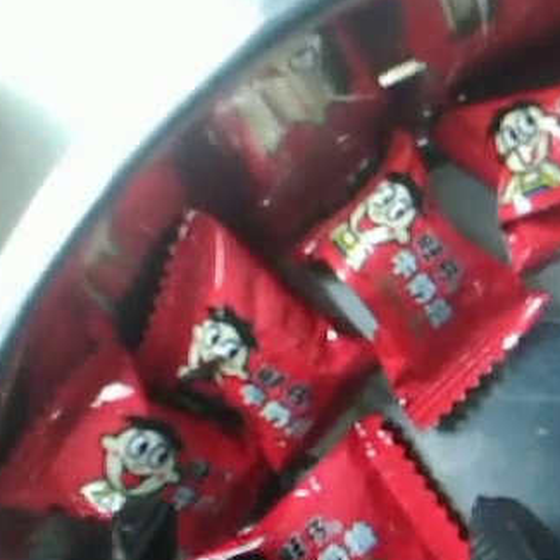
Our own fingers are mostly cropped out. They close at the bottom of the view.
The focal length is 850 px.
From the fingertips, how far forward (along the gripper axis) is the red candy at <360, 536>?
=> It's 1 cm.
